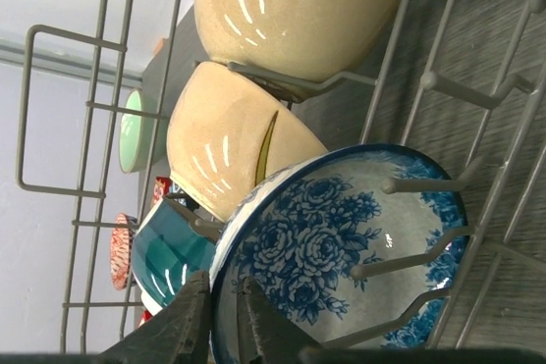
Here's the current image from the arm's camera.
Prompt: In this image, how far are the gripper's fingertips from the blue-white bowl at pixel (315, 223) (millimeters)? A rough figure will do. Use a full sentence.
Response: The separation between the fingertips and the blue-white bowl at pixel (315, 223) measures 54 millimeters.

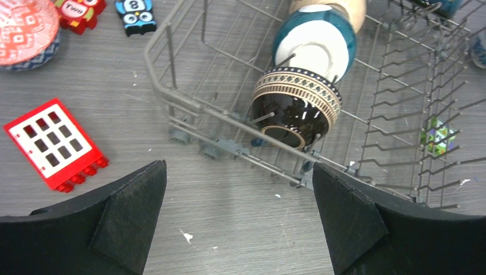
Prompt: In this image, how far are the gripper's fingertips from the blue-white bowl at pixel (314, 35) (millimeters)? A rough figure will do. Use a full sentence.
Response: The separation between the fingertips and the blue-white bowl at pixel (314, 35) measures 221 millimeters.

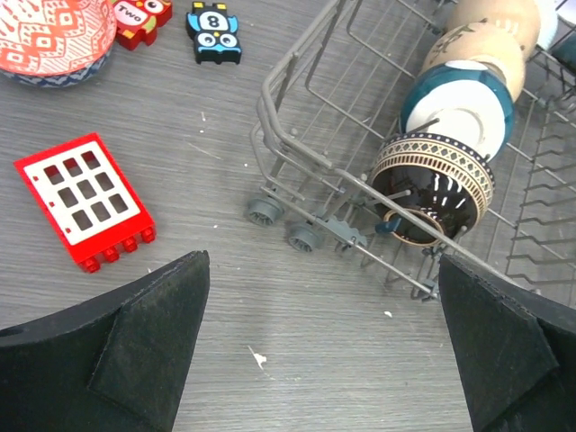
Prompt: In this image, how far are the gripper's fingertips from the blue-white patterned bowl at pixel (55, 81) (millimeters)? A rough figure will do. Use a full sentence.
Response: The separation between the fingertips and the blue-white patterned bowl at pixel (55, 81) measures 311 millimeters.

